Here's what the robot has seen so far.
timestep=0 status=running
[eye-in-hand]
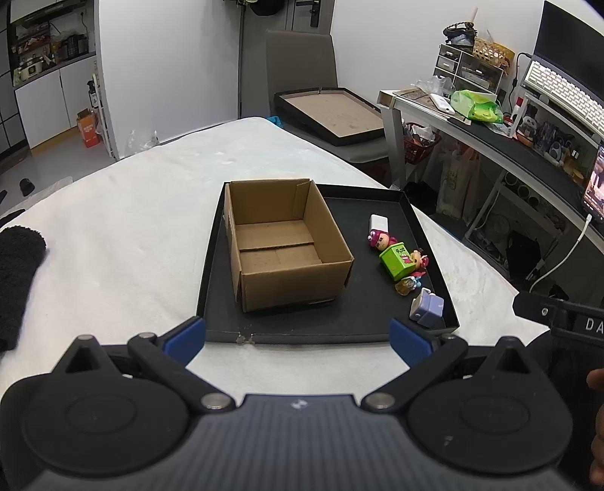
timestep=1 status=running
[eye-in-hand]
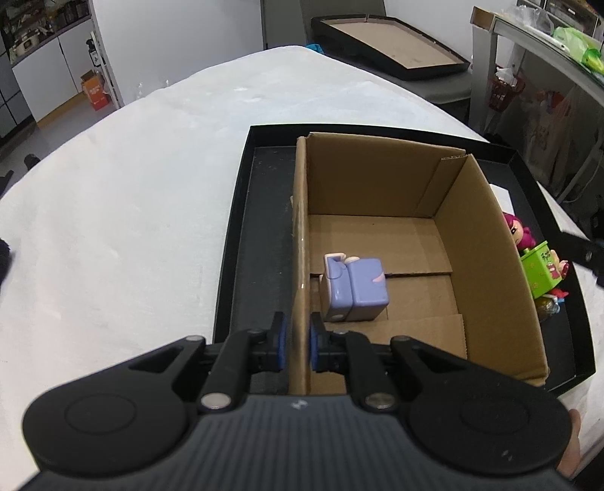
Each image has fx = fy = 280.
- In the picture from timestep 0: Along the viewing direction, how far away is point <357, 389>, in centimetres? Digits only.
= 33.8
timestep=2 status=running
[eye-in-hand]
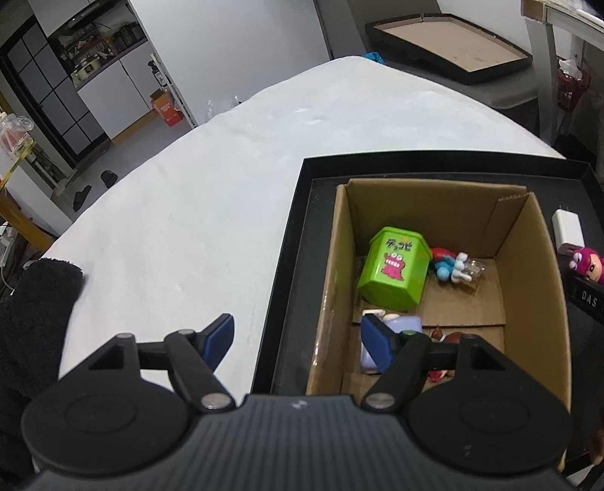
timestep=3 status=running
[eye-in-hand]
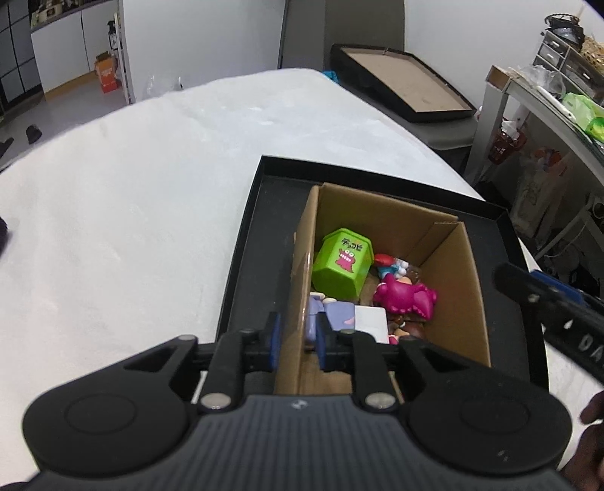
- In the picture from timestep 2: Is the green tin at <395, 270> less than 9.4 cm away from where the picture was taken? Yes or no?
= No
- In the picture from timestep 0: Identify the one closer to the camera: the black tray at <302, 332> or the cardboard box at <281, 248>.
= black tray
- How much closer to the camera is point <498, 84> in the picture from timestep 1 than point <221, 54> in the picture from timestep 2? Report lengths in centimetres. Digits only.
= 72.5
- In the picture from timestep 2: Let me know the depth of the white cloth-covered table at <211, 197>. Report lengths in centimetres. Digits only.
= 41.0
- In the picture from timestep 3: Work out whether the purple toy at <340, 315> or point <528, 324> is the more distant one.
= point <528, 324>
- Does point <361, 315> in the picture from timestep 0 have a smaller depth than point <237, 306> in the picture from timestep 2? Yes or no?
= No
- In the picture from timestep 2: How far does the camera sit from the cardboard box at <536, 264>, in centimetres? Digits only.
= 14.3
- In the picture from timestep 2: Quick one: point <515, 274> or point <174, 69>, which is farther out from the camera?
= point <174, 69>
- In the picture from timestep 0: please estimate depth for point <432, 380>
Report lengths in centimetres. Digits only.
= 6.4
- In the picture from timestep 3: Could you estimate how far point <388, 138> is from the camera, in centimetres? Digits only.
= 48.5
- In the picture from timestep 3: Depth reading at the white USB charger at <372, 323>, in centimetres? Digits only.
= 24.3
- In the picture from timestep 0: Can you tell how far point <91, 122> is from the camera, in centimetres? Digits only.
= 155.1
